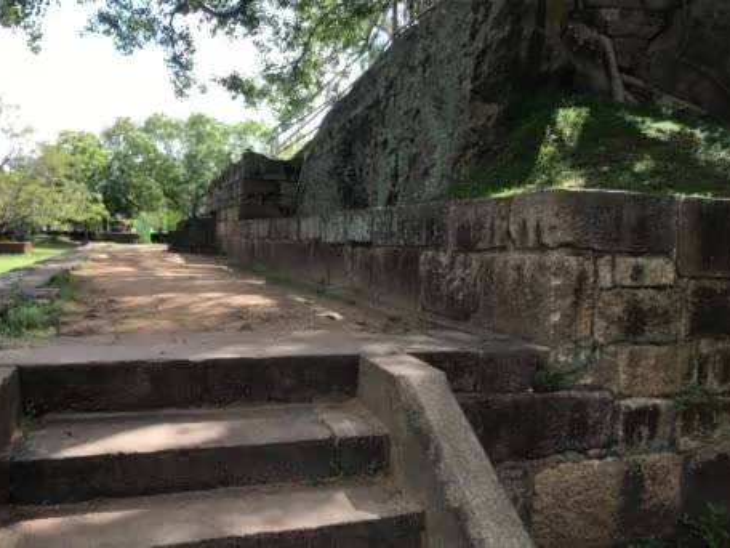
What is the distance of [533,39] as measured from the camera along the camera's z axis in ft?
17.2

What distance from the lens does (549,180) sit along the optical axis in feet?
13.1

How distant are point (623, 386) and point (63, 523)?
2.76 metres

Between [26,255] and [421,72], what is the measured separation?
2840cm

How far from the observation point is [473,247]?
386 cm

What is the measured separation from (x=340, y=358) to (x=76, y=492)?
132 cm

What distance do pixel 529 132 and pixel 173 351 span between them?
10.8 ft

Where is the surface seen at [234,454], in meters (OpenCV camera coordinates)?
(-0.54, 0.74, 2.39)

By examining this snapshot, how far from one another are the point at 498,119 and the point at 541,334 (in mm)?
2544

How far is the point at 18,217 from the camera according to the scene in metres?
33.6

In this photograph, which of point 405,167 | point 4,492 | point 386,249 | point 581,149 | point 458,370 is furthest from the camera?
point 405,167

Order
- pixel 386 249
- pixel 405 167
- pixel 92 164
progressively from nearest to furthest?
pixel 386 249
pixel 405 167
pixel 92 164

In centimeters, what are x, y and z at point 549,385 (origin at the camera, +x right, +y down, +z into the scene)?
(96, 58, 316)

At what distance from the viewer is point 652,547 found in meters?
3.19

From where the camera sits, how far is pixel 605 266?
3210mm

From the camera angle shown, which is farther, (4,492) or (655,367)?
(655,367)

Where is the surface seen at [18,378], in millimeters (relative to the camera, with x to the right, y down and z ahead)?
(-1496, 453, 2436)

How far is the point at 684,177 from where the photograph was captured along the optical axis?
388cm

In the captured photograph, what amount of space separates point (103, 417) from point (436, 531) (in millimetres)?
1500

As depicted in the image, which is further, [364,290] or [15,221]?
[15,221]

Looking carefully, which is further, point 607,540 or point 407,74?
point 407,74

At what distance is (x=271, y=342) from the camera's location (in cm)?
319

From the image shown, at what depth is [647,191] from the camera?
3.61 m
